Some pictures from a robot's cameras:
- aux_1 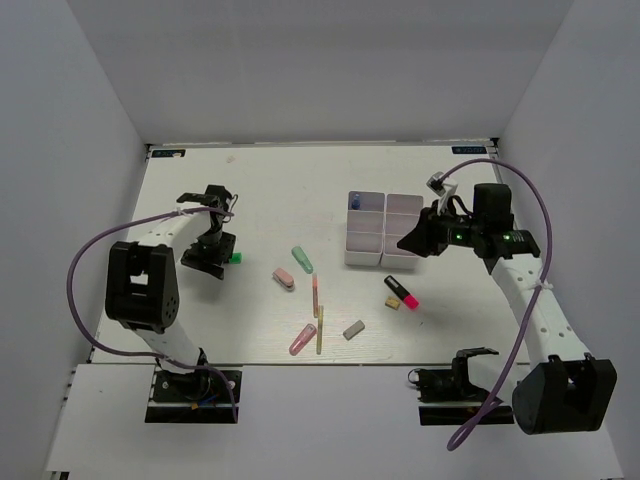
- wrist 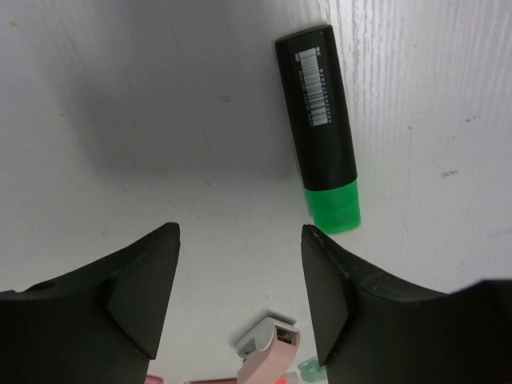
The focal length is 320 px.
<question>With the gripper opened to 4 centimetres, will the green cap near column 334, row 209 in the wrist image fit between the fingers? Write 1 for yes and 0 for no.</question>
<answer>1</answer>
